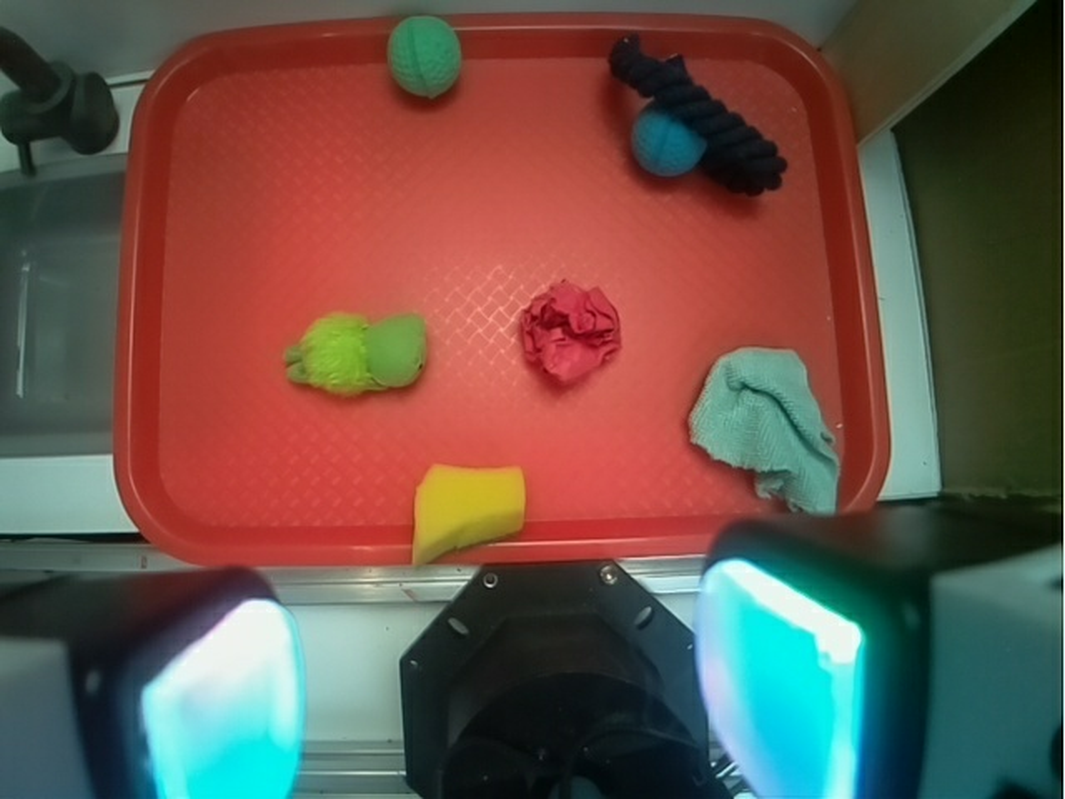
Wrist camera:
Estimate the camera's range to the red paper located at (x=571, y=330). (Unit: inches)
Depth: 10.3 in.

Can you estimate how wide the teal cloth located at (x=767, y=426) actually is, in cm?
Approximately 7.1 cm.

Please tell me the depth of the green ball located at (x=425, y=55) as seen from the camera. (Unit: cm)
I'd estimate 29.0 cm.

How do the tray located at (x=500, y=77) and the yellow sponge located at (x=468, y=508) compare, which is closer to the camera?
The yellow sponge is in front.

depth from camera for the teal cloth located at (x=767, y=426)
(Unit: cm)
The depth is 27.7 cm.

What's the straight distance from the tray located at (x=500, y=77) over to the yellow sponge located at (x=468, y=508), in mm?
That's roughly 248 mm.

